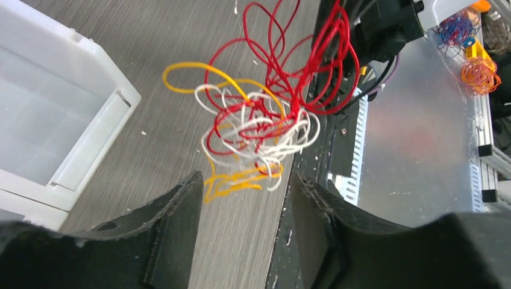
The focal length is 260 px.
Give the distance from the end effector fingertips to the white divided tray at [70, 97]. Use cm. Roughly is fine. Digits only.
22

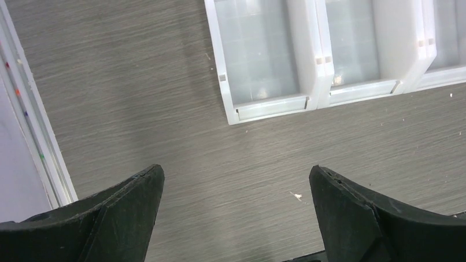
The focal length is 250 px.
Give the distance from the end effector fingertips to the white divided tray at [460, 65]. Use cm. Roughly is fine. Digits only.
37

